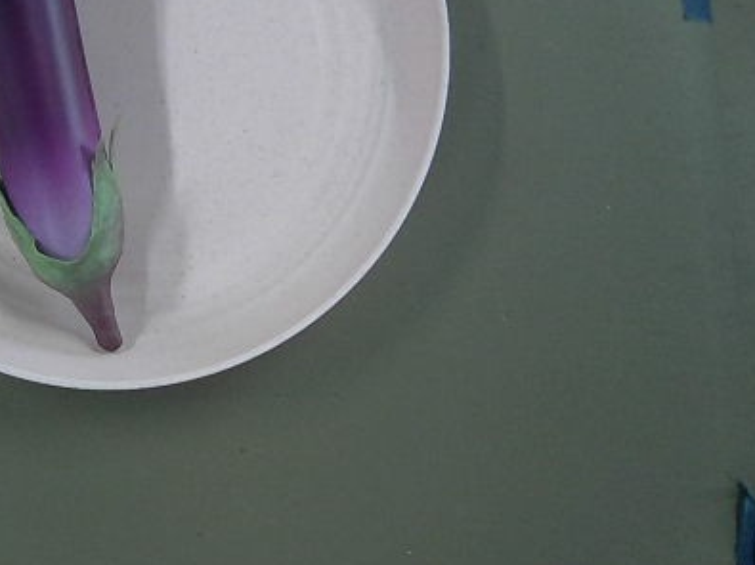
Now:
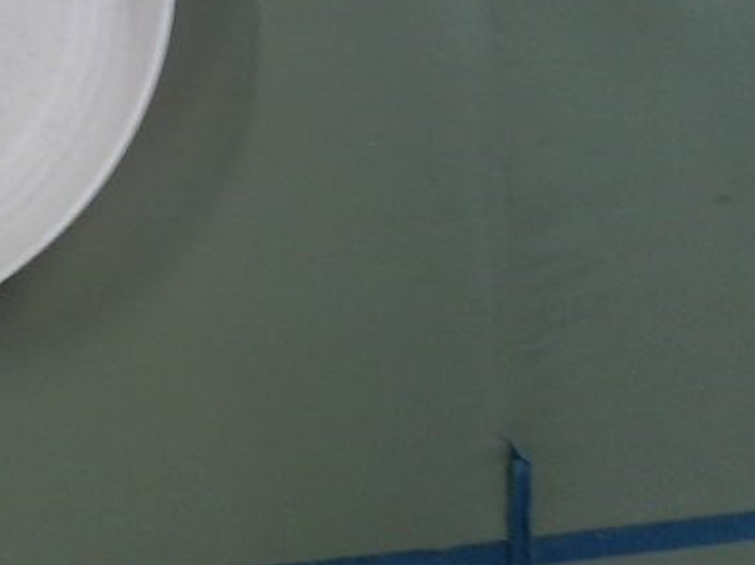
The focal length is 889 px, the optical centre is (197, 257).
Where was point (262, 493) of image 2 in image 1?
[510, 523]
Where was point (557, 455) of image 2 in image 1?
out of view
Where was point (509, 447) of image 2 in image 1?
[738, 486]
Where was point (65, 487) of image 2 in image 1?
[331, 514]
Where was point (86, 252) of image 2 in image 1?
[350, 301]
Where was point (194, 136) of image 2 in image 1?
[447, 197]
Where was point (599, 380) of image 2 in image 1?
out of view
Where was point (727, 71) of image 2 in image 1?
out of view
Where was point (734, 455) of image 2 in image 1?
out of view
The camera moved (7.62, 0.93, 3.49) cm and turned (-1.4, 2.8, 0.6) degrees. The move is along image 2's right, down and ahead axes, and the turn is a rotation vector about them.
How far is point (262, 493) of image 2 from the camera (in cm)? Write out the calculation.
In image 1: (510, 523)
Lens distortion: small
Corrected for the turn = (510, 523) rotated by (1.4, -2.8, -0.6) degrees = (463, 493)
Shift in x = 463 - 262 = 201 px
Pixels from centre = 463 - 197 = 266 px
Depth = (focal length * move right - pixels from centre * move ahead) / shift = (889 * 7.62 - 266 * 3.49) / 201 = (6774.18 - 928.34) / 201 = 5845.84 / 201 = 29.1 cm
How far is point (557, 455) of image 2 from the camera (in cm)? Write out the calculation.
In image 1: out of view, so can't triangulate
Estimated depth ≈ 29.4 cm
